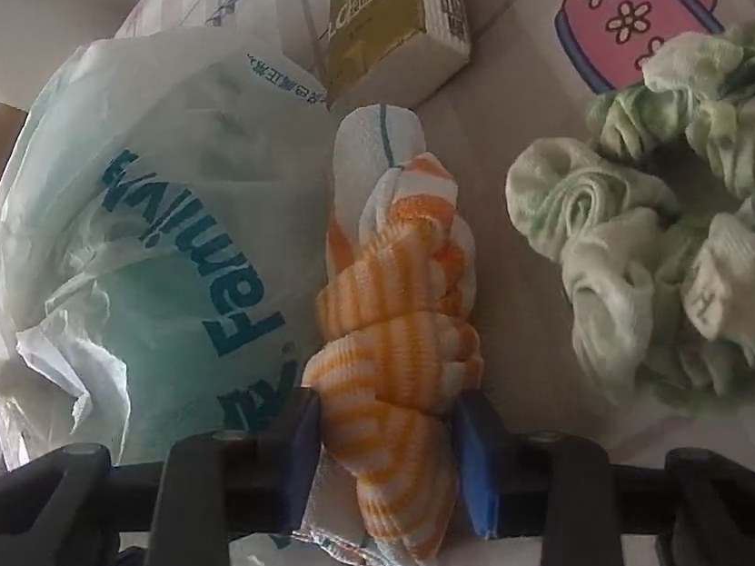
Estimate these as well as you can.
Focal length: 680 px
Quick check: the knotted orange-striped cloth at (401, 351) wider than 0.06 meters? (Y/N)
N
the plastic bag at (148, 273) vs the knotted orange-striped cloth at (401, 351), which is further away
the plastic bag
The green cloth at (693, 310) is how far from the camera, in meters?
0.103 meters
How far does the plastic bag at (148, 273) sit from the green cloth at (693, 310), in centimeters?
15.0 centimeters
